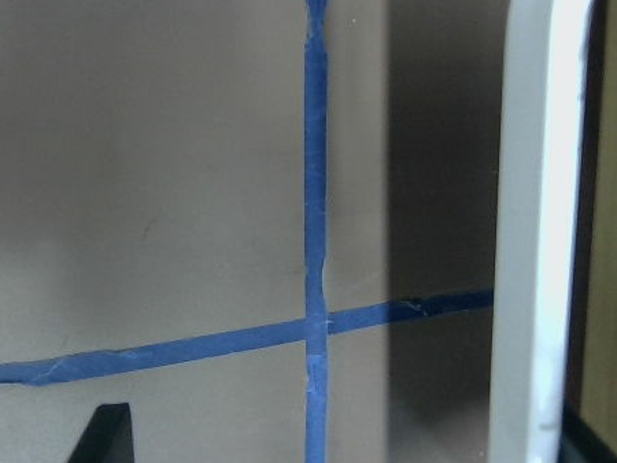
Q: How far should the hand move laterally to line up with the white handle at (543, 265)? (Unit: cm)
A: My estimate is 5 centimetres to the right.
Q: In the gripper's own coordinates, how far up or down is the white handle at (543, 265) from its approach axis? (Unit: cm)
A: Roughly 4 centimetres up.
